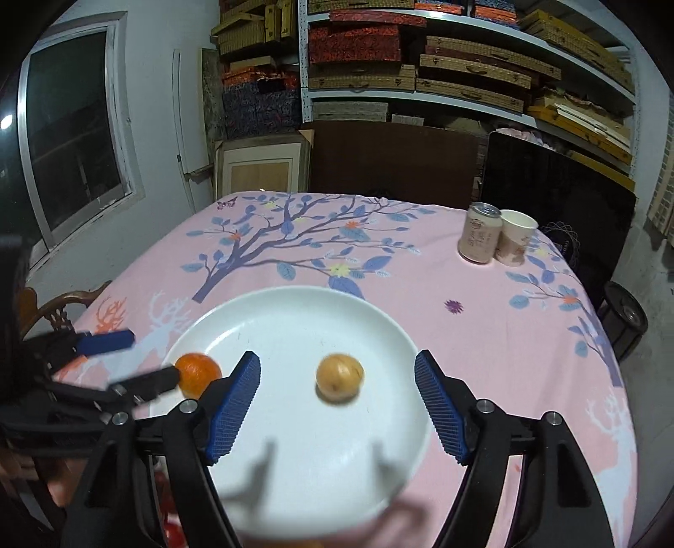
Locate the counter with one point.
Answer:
(421, 295)

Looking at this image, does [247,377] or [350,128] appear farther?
[350,128]

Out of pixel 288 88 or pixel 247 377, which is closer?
pixel 247 377

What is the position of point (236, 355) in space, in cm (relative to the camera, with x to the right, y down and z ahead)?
(-11.0, 7.4, 25.8)

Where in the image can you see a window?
(72, 127)

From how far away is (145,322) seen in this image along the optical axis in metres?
0.288

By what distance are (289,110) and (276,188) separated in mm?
475

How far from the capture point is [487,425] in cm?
6.3

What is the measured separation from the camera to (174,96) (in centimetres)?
91.6

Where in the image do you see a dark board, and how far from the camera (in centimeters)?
(392, 165), 114.4 centimeters

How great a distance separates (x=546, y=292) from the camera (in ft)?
1.057

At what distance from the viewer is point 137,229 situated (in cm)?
104.0

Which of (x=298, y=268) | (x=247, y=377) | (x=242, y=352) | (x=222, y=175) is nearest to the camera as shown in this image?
(x=247, y=377)

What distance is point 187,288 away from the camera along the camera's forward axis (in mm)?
352

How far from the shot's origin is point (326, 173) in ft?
4.117

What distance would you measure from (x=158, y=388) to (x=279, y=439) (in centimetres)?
11.7

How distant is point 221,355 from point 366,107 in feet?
4.219

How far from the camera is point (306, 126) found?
1.162 meters

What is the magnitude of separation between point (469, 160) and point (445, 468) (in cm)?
124.3

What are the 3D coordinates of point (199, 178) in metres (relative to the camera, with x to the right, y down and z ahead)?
(-0.871, -0.674, 1.346)
